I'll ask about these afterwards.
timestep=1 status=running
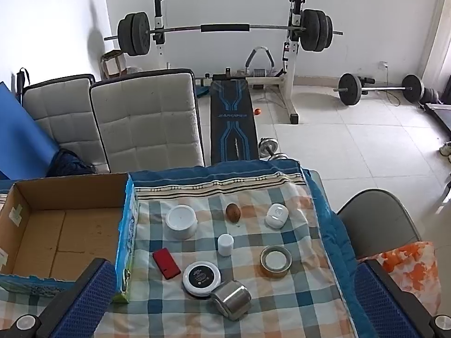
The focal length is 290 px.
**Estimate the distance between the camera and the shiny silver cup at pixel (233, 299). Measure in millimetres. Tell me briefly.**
That's 474 mm.

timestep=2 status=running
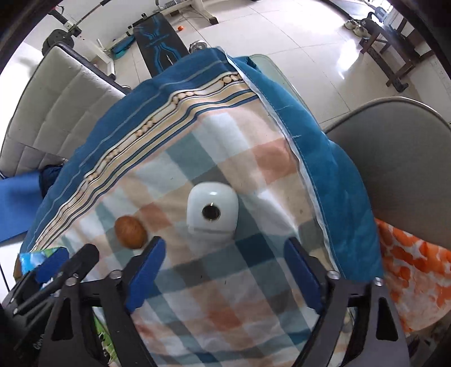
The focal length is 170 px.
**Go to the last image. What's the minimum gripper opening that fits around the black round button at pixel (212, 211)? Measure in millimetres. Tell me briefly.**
I'd estimate 15 mm.

